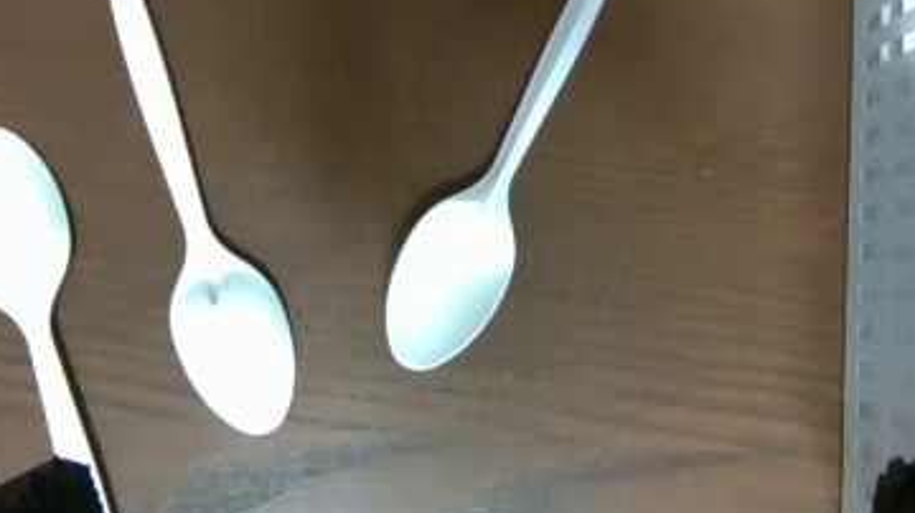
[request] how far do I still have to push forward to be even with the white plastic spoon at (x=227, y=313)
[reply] The forward distance from the fingertips along the gripper's pointing direction to the white plastic spoon at (x=227, y=313) is 6.5 inches.
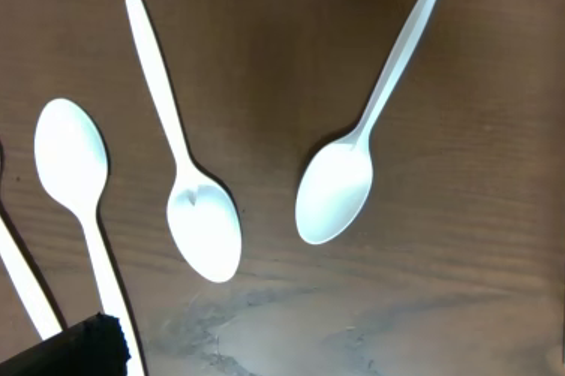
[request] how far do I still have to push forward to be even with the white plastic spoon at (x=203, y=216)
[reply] The forward distance from the fingertips along the gripper's pointing direction to the white plastic spoon at (x=203, y=216) is 6.5 inches.
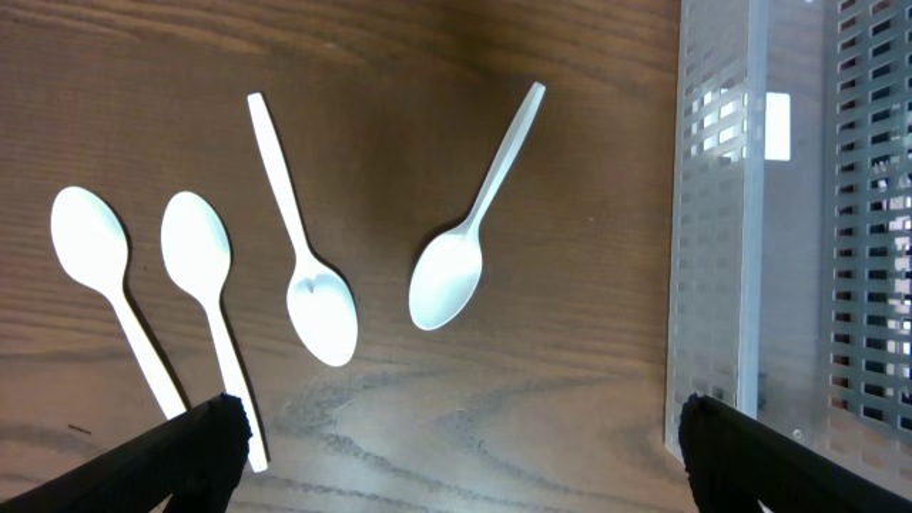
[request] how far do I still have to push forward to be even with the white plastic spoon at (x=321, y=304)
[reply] The forward distance from the fingertips along the gripper's pointing direction to the white plastic spoon at (x=321, y=304) is 6.5 inches.
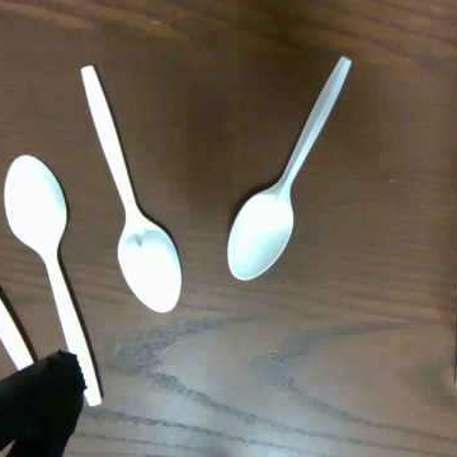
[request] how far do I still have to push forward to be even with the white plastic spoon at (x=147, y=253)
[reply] The forward distance from the fingertips along the gripper's pointing direction to the white plastic spoon at (x=147, y=253) is 6.6 inches.
